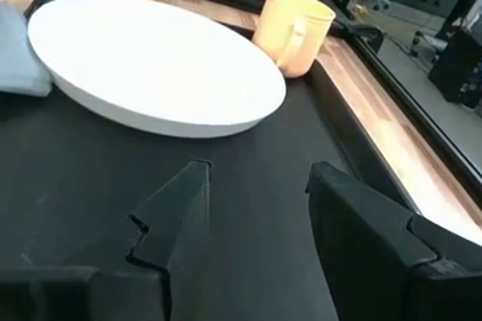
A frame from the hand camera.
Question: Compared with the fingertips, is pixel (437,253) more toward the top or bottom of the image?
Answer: Bottom

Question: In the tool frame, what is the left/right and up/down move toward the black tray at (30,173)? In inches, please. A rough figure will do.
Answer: Left by 6 in, down by 3 in

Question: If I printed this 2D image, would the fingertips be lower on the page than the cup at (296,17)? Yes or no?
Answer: Yes

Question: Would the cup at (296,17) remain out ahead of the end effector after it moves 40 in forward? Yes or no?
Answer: No

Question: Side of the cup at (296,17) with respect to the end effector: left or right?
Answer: Right

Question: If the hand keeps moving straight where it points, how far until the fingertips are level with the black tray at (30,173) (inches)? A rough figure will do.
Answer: 6 in

